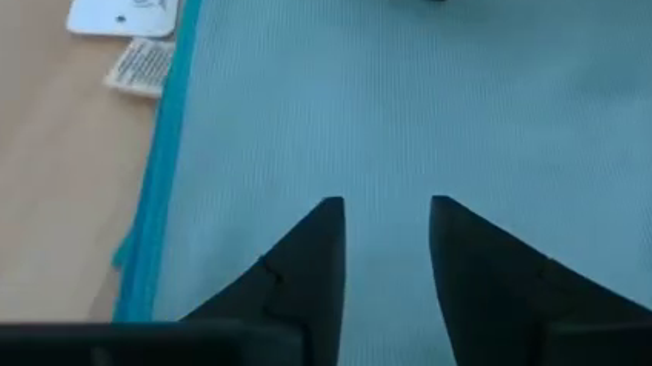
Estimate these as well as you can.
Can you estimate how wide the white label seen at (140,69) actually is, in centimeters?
1.6
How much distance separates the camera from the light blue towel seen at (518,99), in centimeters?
16.9
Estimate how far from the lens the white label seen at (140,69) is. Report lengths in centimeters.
16.3
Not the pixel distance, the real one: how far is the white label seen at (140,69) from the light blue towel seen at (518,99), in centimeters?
12.7
